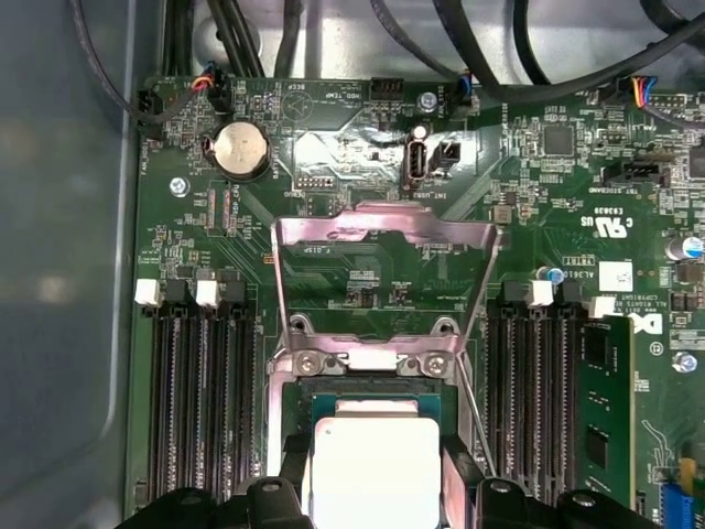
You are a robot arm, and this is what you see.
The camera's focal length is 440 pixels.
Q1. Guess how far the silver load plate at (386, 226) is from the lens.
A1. About 16.6 cm

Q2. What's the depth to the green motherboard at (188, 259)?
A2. About 16.5 cm

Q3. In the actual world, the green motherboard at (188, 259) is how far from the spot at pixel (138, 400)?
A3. About 5.5 cm

